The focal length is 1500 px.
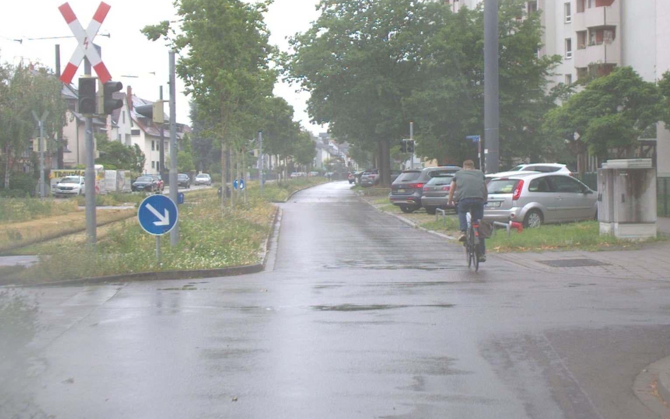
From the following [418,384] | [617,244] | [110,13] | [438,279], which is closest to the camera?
[418,384]

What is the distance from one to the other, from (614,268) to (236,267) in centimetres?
597

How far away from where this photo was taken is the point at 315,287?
22.0 metres

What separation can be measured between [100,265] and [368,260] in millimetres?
3964

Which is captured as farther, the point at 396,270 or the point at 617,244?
the point at 617,244

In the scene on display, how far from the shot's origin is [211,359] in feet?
71.9

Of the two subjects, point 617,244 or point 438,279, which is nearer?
point 438,279

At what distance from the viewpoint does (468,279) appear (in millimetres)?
21253

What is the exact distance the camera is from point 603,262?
24.6 m

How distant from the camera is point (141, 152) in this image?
74.2ft

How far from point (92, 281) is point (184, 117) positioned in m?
6.27

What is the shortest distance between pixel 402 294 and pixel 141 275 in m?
4.27

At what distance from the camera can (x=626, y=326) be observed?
48.9 ft

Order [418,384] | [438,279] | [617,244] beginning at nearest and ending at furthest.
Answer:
[418,384] < [438,279] < [617,244]

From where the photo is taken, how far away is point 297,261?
84.8ft

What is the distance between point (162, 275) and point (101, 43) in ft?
12.5

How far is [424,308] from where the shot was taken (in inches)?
655

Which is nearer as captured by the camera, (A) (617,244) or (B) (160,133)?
(B) (160,133)

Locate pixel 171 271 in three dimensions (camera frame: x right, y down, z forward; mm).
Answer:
(-2367, 883, 21630)

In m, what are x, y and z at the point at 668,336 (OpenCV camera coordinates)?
(3.09, 1.17, 13.95)

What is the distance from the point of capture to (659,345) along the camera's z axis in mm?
13281

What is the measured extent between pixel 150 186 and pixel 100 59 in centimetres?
223

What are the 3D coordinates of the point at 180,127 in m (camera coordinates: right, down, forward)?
(-2.31, -1.21, 22.31)
